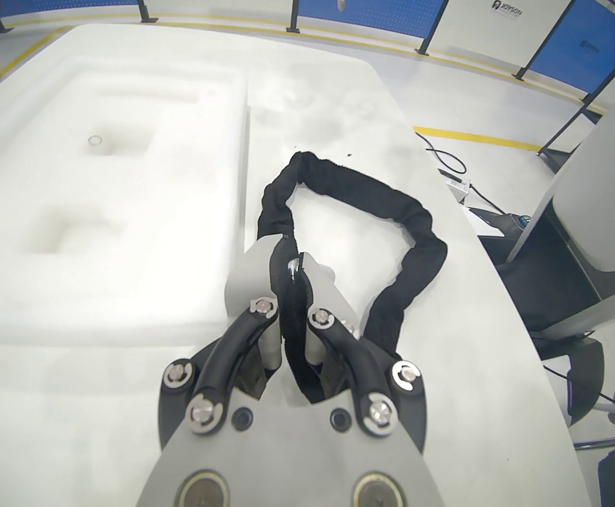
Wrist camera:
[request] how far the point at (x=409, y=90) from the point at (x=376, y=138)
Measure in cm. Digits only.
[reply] 211.1
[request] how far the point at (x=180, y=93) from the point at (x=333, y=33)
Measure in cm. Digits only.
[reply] 307.0
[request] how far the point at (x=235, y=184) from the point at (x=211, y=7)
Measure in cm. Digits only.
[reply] 311.6
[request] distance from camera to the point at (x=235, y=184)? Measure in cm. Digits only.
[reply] 17.3
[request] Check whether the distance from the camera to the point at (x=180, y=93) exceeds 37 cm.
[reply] No.
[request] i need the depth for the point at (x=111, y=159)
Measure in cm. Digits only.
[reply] 17.0
